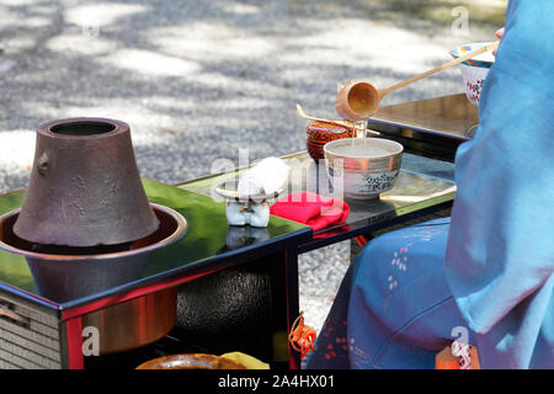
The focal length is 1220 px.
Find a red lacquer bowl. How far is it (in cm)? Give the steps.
Position in the image: (323, 137)
Opposite edges: (307, 145), (346, 127)
Apparent size = √((346 - 307)² + (145 - 127)²) = 43 px
Physical size ≈ 6.9 cm
Depth = focal length × physical size / apparent size = 1220 × 6.9 / 43 = 195.8 cm
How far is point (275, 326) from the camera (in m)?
1.673
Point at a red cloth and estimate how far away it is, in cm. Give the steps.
Position in the image: (312, 209)
Opposite edges: (271, 206), (349, 212)
Apparent size = √((349 - 271)² + (212 - 206)²) = 78 px
Physical size ≈ 10.9 cm
Depth = focal length × physical size / apparent size = 1220 × 10.9 / 78 = 170.5 cm
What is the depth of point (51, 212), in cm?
154.1
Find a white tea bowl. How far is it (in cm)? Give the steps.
Position in the image: (474, 69)
Opposite edges: (473, 43), (475, 105)
Apparent size = √((475 - 473)² + (105 - 43)²) = 62 px
Physical size ≈ 9.9 cm
Depth = focal length × physical size / apparent size = 1220 × 9.9 / 62 = 194.8 cm
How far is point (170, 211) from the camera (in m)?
1.679
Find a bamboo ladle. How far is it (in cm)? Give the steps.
Position in the image: (372, 96)
Opposite edges: (336, 110), (499, 42)
Apparent size = √((499 - 336)² + (110 - 42)²) = 177 px
Physical size ≈ 28.2 cm
Depth = focal length × physical size / apparent size = 1220 × 28.2 / 177 = 194.4 cm
